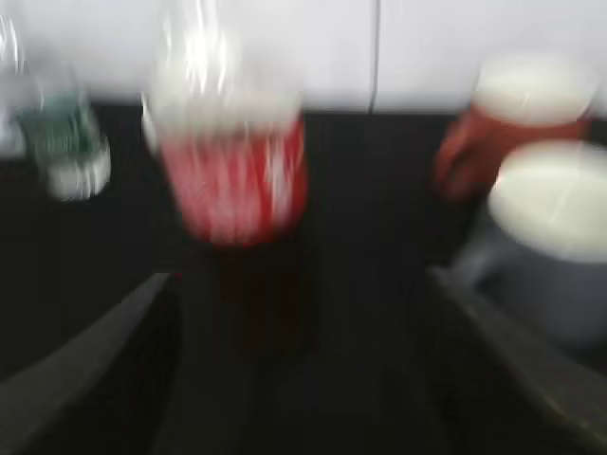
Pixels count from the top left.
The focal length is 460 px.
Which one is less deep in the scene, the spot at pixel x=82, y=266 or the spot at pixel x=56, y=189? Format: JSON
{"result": "spot at pixel x=82, y=266"}
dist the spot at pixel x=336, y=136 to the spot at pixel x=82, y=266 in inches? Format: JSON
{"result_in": 10.5}
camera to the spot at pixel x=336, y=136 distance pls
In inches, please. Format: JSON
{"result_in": 19.1}
